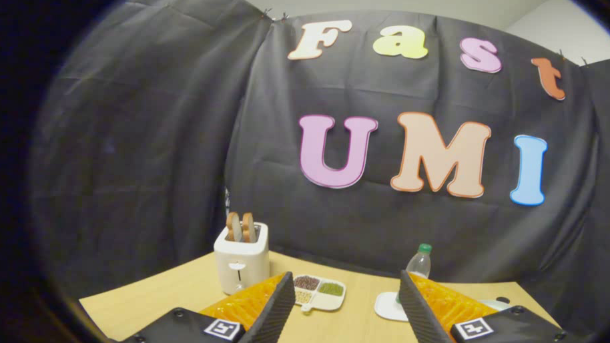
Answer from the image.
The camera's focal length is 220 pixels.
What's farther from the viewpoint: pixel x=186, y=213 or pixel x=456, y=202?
Pixel x=186, y=213
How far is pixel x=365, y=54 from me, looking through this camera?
0.79 m
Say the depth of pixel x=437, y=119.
0.65 m
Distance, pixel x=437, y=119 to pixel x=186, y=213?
1.12 m
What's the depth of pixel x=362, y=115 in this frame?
0.77 m
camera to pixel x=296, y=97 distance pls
0.89 m
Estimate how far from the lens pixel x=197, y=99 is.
0.87 m
